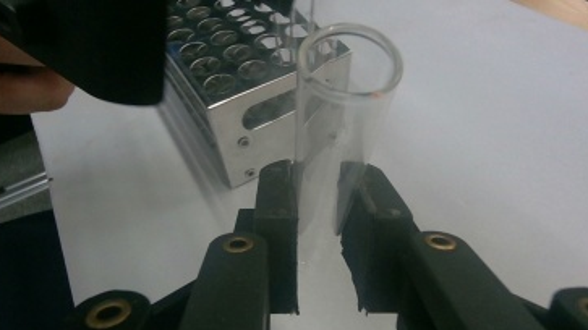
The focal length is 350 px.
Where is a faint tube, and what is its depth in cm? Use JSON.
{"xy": [349, 65], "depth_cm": 6.9}
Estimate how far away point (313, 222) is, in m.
0.090
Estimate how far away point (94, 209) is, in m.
0.257
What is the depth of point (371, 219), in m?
0.077
